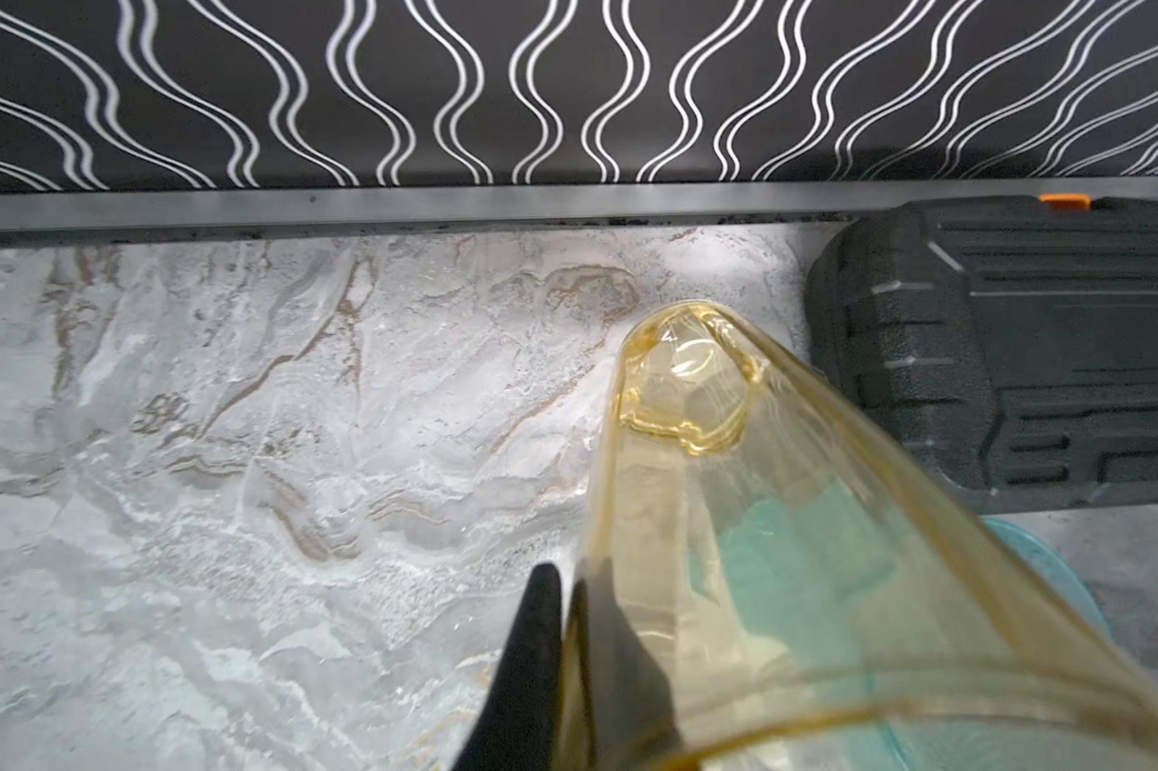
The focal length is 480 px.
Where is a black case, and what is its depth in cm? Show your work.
Position in the image: (1056, 347)
Opposite edges: (1041, 203), (1041, 509)
Apparent size = 509 − 203 = 306 px
True size ≈ 13.8 cm
Depth = focal length × true size ÷ apparent size = 480 × 13.8 ÷ 306 = 21.6 cm
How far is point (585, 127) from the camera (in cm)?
27.0
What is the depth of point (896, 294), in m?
0.220
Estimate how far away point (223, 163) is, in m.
0.269
